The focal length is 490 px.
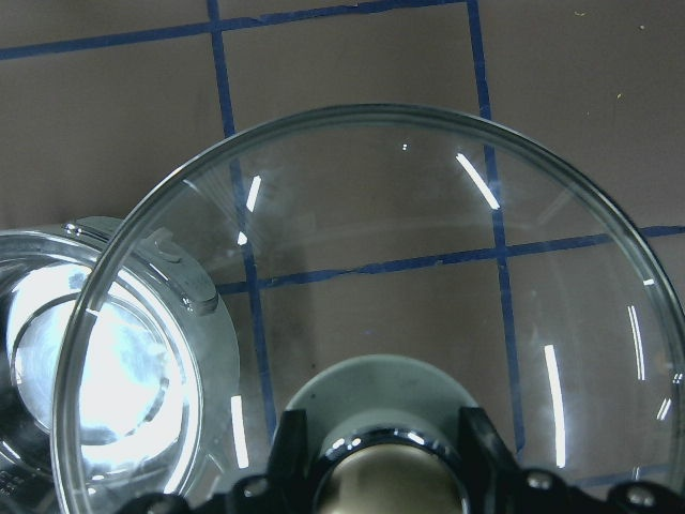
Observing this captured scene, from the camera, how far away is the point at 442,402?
15.1 centimetres

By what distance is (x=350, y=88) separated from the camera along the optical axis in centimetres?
45.3

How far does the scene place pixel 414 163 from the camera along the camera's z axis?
1.457ft

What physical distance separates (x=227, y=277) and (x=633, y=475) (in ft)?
1.372

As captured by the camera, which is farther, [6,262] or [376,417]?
[6,262]

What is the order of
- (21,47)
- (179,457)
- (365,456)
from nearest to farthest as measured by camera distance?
(365,456) < (179,457) < (21,47)

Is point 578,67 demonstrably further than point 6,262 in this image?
Yes

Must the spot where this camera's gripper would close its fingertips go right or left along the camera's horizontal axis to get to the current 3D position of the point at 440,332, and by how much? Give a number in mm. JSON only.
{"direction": "right", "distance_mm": 76}

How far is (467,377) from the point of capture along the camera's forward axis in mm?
469

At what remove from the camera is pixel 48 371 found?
42.1 centimetres

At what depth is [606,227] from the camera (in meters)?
0.188

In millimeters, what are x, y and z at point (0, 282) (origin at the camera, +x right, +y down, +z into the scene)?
(-270, 22, 382)

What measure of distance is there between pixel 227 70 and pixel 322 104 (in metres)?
0.091

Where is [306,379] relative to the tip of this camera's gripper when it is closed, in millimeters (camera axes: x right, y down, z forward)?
(-51, 58, 306)

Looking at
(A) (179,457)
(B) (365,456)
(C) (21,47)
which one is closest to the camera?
(B) (365,456)

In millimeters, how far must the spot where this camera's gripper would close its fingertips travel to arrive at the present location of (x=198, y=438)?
221

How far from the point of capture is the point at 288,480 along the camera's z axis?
11.6 cm

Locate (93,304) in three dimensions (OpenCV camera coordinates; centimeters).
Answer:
(-9.6, 1.9, 18.7)

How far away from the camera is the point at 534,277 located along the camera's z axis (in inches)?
18.37

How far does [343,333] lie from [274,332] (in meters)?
0.064

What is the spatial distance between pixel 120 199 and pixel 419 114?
0.356 metres

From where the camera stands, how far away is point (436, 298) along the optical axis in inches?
18.30

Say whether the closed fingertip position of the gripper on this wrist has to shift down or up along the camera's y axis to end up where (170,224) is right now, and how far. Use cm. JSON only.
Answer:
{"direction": "up", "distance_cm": 7.2}

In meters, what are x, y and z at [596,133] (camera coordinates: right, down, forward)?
(0.231, -0.112, 0.461)

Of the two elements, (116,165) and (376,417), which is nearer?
(376,417)

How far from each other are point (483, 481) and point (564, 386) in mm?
388

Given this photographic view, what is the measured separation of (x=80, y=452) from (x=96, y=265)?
73mm
